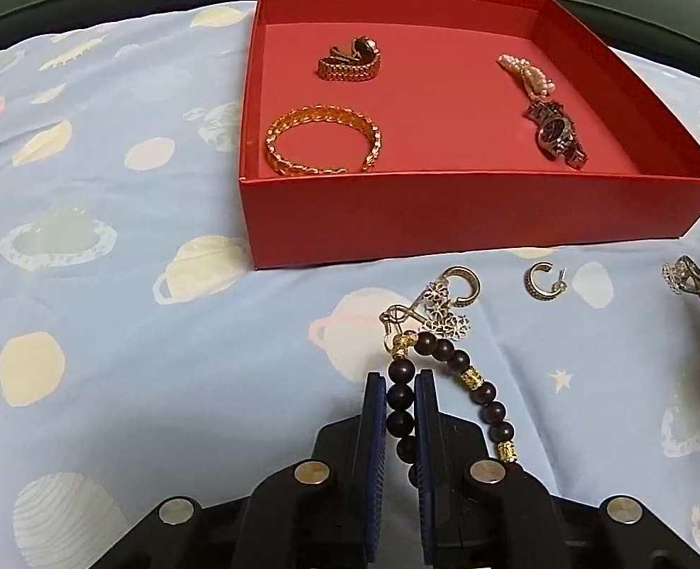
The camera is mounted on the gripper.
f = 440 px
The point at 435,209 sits 160 mm from the camera.
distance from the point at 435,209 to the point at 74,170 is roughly 196 mm
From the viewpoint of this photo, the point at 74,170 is 205 mm away.
